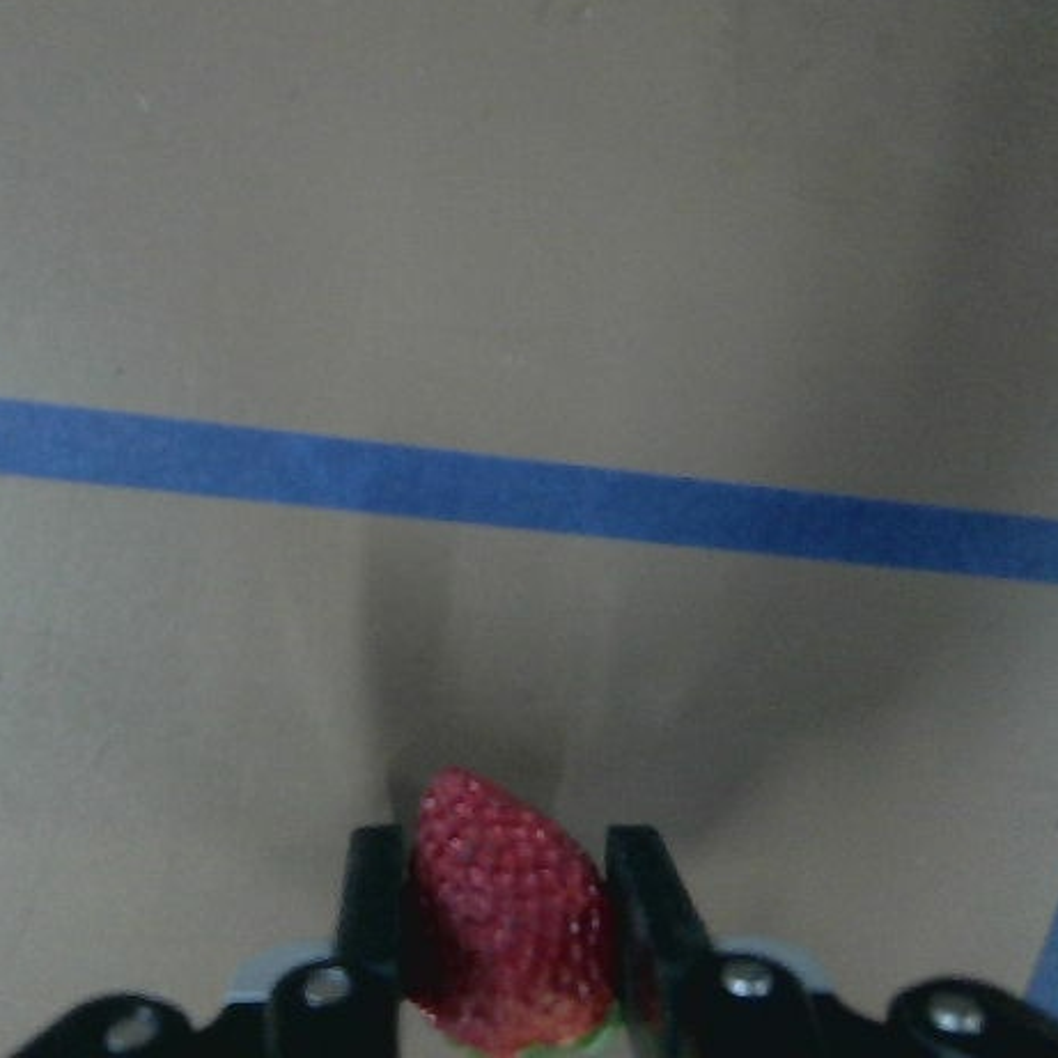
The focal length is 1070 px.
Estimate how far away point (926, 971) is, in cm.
18.1
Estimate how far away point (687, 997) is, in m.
0.111
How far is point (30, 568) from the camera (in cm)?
14.4
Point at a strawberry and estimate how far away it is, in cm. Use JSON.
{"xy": [508, 921], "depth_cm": 13.4}
